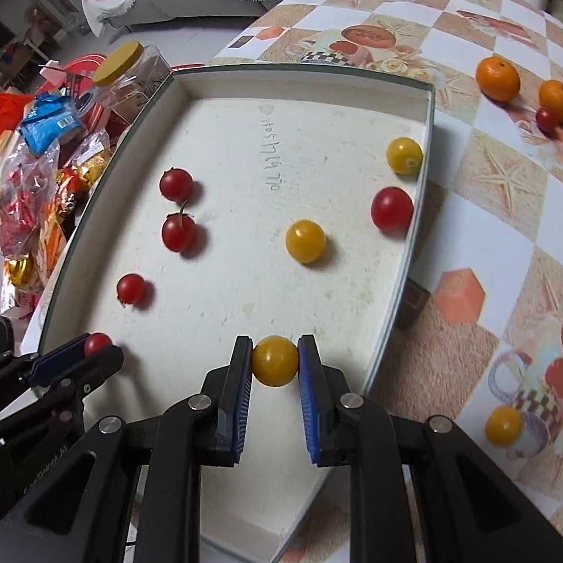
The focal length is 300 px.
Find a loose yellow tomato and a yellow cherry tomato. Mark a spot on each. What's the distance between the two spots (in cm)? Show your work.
Loose yellow tomato: pixel (502, 425), depth ~ 9.9 cm
Yellow cherry tomato: pixel (275, 360), depth ~ 11.2 cm
Offset in the image plane ~ 12.1 cm
Depth offset = 11.2 - 9.9 = 1.3 cm
Distance = sqrt(offset in the image plane**2 + depth offset**2) = sqrt(12.1**2 + 1.3**2) = 12.2 cm
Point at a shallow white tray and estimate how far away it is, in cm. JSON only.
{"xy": [305, 82], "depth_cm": 17.8}
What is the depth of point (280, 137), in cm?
18.9
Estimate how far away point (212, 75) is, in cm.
19.8
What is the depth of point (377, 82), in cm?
15.3
